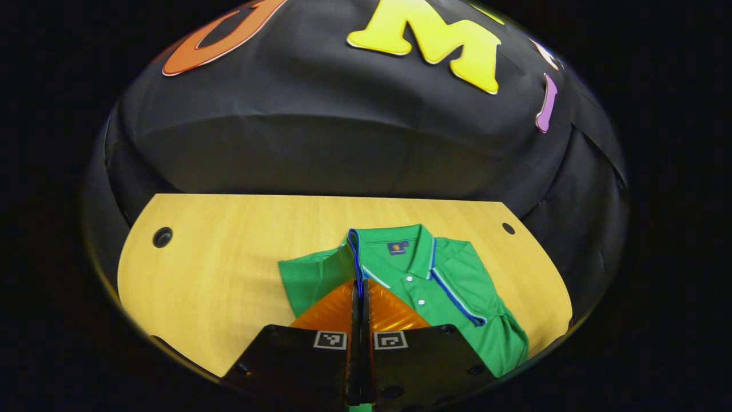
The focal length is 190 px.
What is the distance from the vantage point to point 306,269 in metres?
0.221

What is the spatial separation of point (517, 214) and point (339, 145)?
2.651 ft

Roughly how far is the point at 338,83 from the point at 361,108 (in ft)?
0.203

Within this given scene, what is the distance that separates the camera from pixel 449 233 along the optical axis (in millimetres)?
337

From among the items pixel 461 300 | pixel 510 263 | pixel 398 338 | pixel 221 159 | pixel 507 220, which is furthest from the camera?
pixel 507 220

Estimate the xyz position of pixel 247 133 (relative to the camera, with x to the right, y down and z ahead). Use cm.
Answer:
(-19.4, -14.5, 23.1)

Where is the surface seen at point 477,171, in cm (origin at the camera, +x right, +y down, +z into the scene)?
(29.7, -11.6, 40.9)

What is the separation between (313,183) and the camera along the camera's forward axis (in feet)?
1.120

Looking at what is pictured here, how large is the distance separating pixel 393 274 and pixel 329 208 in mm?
176

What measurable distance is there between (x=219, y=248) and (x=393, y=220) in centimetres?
30.6

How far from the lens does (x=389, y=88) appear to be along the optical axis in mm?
234

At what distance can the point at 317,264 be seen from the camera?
231mm

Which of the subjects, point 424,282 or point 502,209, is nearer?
point 424,282

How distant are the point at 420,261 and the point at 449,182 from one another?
26.8 cm

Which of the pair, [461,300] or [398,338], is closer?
[398,338]

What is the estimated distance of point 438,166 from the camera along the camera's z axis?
1.231 feet

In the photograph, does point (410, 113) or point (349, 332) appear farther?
point (410, 113)

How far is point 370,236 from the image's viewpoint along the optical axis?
0.285 m

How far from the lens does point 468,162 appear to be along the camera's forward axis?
381 mm

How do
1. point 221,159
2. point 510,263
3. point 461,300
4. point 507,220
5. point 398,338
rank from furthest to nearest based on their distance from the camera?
point 507,220 → point 510,263 → point 221,159 → point 461,300 → point 398,338

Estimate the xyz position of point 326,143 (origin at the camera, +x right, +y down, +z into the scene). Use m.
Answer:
(-0.066, -0.128, 0.287)

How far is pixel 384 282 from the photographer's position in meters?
0.224

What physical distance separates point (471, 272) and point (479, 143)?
0.320 metres
